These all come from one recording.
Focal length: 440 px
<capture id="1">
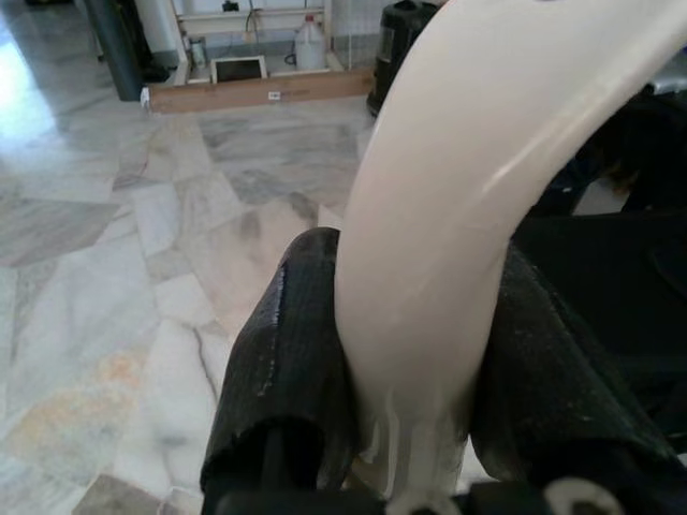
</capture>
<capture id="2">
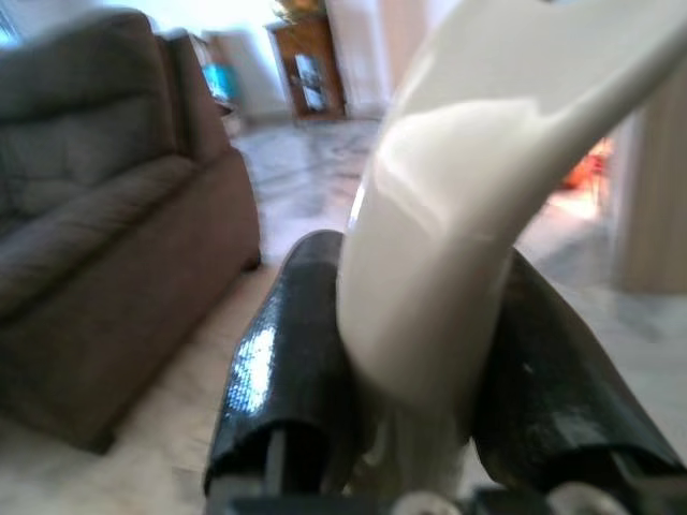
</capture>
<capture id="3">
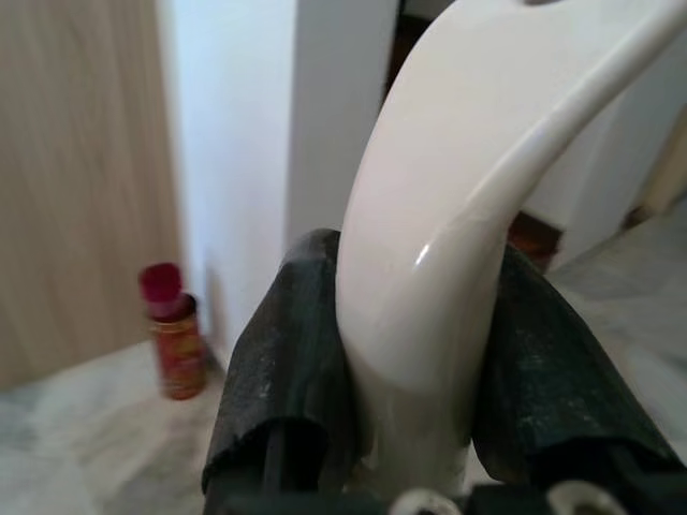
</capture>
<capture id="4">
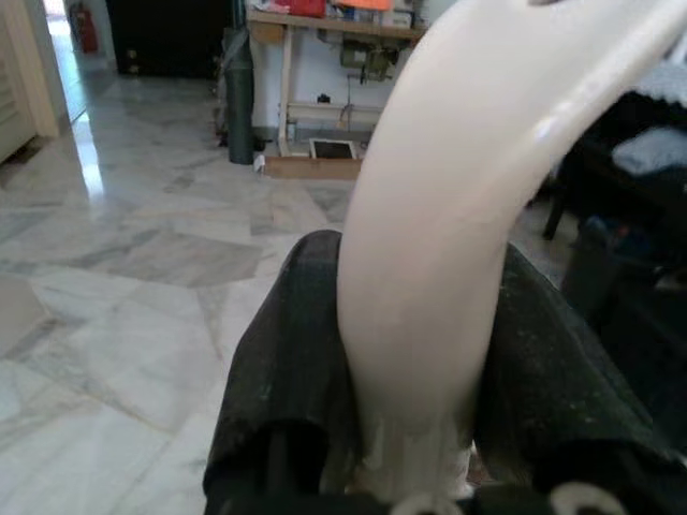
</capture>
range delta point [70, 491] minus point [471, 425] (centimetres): 75.1
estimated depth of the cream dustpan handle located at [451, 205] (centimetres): 8.5
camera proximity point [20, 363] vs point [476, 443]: point [476, 443]
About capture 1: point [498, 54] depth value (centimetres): 8.0
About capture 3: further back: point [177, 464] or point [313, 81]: point [177, 464]
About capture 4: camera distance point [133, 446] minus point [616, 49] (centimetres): 82.2
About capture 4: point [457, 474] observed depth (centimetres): 7.4
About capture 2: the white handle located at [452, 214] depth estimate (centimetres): 8.1
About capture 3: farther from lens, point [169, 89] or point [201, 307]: point [201, 307]
